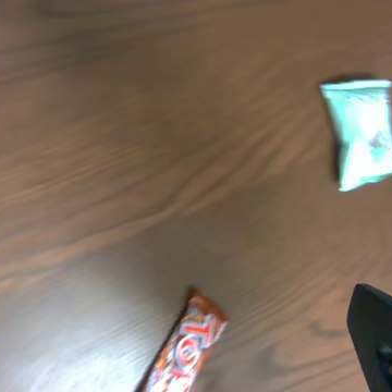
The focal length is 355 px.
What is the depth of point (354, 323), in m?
0.09
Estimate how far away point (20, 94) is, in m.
0.36
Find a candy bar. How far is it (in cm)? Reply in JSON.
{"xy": [184, 343], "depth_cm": 37.1}
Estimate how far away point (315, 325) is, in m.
0.41
